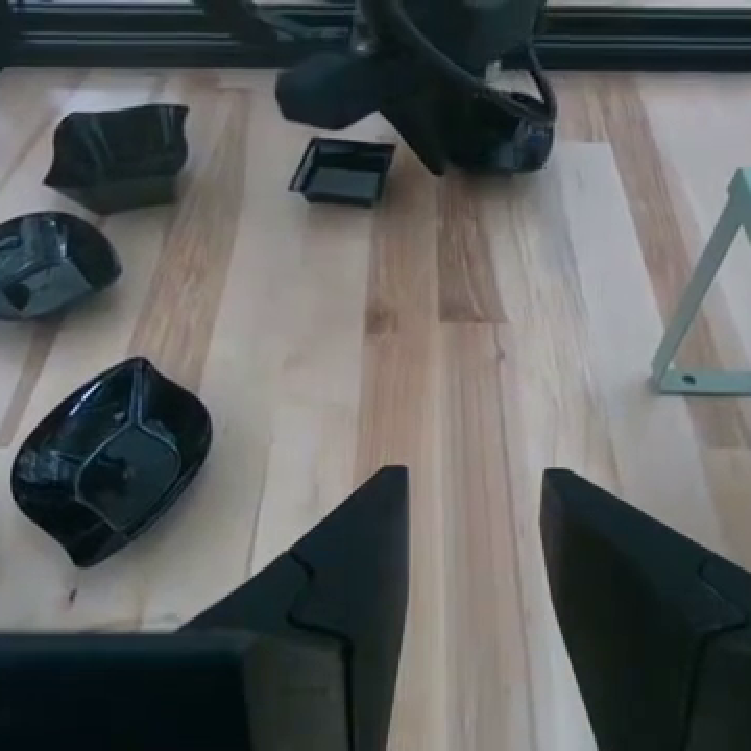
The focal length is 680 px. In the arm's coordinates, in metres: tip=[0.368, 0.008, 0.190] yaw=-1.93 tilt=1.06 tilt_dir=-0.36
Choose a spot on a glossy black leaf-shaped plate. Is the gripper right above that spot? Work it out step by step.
Glossy black leaf-shaped plate: pixel (111, 455)
Going straight down, the gripper lands: below the picture
Offset right in the picture ≈ -0.157 m
Offset up in the picture ≈ 0.132 m
Picture right, in the arm's axes = (cos(yaw), sin(yaw)) = (cos(-1.93), sin(-1.93)) = (-0.352, -0.936)
Picture up, in the arm's axes = (-sin(yaw), cos(yaw)) = (0.936, -0.352)
Move = offset right × picture right + offset up × picture up = -0.157 × (-0.352, -0.936) + 0.132 × (0.936, -0.352) = (0.179, 0.100) m
Target = tip + move = (0.368, 0.008) + (0.179, 0.100) = (0.547, 0.108) m
Length of the move = √(0.179² + 0.100²) = 0.205 m
Lined up (within 0.02 m)? 0.205 ≥ 0.02, so no
